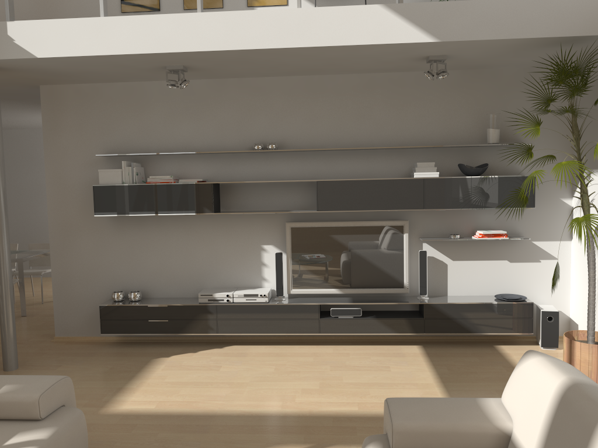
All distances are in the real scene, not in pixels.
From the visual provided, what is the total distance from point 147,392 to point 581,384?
10.5ft

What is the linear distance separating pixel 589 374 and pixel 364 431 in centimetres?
202

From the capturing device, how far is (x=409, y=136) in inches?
202

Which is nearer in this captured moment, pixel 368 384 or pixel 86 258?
pixel 368 384

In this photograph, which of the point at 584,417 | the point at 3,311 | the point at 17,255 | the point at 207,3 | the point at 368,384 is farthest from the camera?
the point at 17,255

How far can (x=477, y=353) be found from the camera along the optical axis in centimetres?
486

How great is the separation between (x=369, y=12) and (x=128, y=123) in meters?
2.72

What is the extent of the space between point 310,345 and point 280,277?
2.48 feet

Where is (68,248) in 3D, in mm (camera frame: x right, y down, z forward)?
(-2436, 262, 5477)

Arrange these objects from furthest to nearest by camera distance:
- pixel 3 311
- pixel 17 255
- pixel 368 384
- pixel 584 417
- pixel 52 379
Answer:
pixel 17 255
pixel 3 311
pixel 368 384
pixel 52 379
pixel 584 417

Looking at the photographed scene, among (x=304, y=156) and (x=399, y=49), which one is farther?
(x=304, y=156)

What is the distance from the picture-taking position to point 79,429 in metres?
2.82

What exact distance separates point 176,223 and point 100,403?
6.57ft

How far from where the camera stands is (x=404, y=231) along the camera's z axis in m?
5.14

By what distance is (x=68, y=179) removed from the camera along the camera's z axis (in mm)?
5416

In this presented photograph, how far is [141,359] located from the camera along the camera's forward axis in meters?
4.90

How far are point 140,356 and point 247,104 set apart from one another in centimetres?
269

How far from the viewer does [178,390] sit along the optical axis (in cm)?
415

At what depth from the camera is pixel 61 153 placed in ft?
17.7

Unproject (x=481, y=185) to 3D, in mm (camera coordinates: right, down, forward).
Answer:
(1706, -363, 4840)

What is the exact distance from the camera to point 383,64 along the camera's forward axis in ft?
15.6

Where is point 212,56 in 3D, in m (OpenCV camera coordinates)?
(-0.72, -1.39, 4.29)

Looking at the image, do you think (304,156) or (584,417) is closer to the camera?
(584,417)
